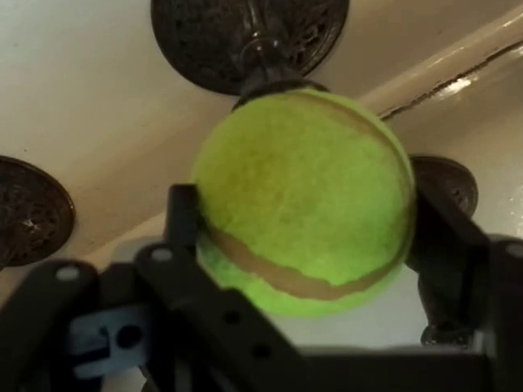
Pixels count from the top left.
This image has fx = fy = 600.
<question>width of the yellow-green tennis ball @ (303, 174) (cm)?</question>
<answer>Probably around 5.3 centimeters.</answer>
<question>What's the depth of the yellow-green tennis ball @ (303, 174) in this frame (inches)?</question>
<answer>Somewhere near 5.5 inches.</answer>
